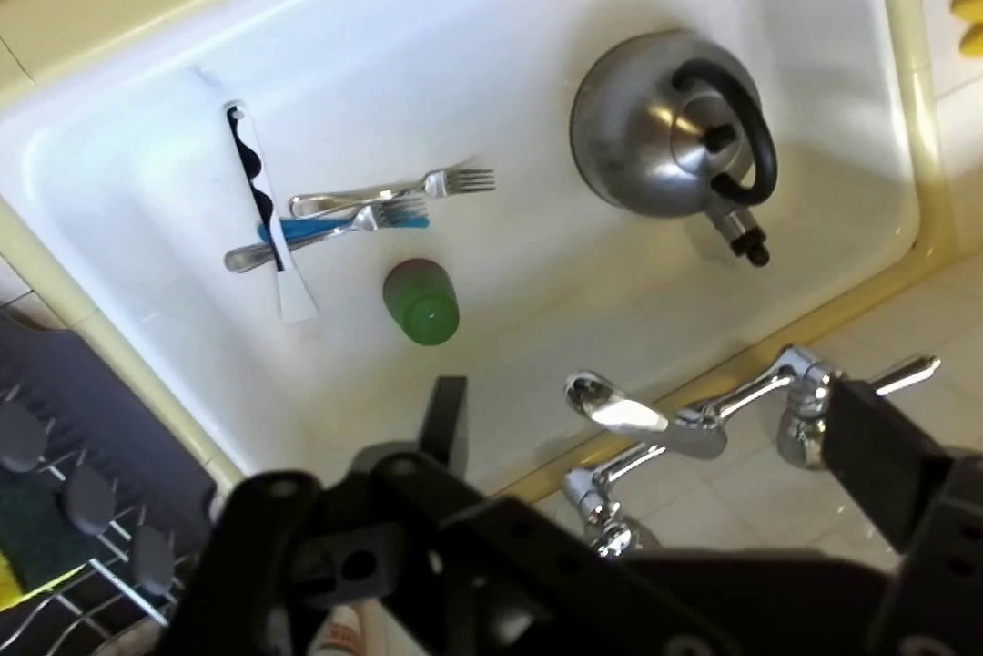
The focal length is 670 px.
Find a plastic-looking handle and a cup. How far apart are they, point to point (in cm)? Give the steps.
Plastic-looking handle: pixel (760, 142), depth ≈ 54.9 cm
Cup: pixel (423, 303), depth ≈ 64.8 cm
Gap in the image plane ≈ 31.8 cm
Depth gap = 64.8 - 54.9 = 9.9 cm
Straight-line distance = sqrt(gap in the image plane^2 + depth gap^2) = sqrt(31.8^2 + 9.9^2) = 33.3 cm
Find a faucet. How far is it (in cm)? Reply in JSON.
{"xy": [697, 428], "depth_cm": 49.0}
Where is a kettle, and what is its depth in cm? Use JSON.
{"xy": [637, 128], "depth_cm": 66.4}
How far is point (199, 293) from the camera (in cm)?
67.8
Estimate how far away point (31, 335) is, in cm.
47.3
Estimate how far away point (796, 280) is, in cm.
72.7
